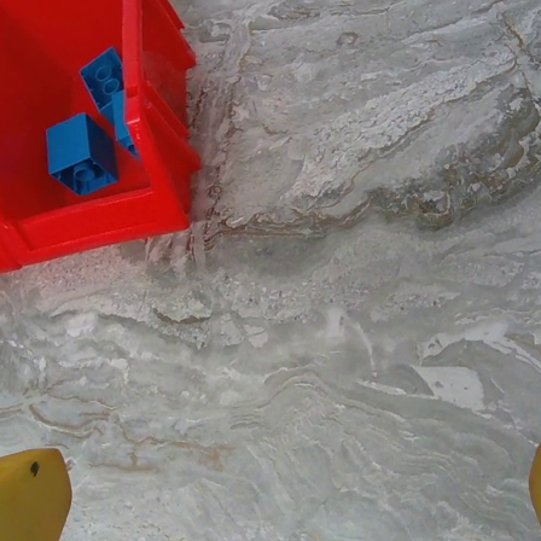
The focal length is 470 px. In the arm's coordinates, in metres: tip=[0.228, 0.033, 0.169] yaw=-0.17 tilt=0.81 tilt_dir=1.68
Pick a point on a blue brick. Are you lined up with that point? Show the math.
Blue brick: at (102, 75)
Going straight down, the gripper lands at: (388, 455)
Error right in the picture ≈ -0.174 m
Error up in the picture ≈ 0.257 m
Picture right, in the arm's axes = (cos(yaw), sin(yaw)) = (cos(-0.17), sin(-0.17)) = (0.986, -0.169)
Picture up, in the arm's axes = (-sin(yaw), cos(yaw)) = (0.169, 0.986)
Move = error right × picture right + error up × picture up = -0.174 × (0.986, -0.169) + 0.257 × (0.169, 0.986) = (-0.128, 0.283) m
Goal = tip + move = (0.228, 0.033) + (-0.128, 0.283) = (0.100, 0.316) m
Length of the move = √((-0.128)² + 0.283²) = 0.311 m
Lined up (within 0.02 m)? 0.311 ≥ 0.02, so no
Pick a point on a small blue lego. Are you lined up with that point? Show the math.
Small blue lego: at (80, 150)
Going straight down, the gripper lands at: (388, 455)
Error right in the picture ≈ -0.178 m
Error up in the picture ≈ 0.192 m
Picture right, in the arm's axes = (cos(yaw), sin(yaw)) = (cos(-0.17), sin(-0.17)) = (0.986, -0.169)
Picture up, in the arm's axes = (-sin(yaw), cos(yaw)) = (0.169, 0.986)
Move = error right × picture right + error up × picture up = -0.178 × (0.986, -0.169) + 0.192 × (0.169, 0.986) = (-0.143, 0.219) m
Goal = tip + move = (0.228, 0.033) + (-0.143, 0.219) = (0.085, 0.252) m
Length of the move = √((-0.143)² + 0.219²) = 0.262 m
Lined up (within 0.02 m)? 0.262 ≥ 0.02, so no
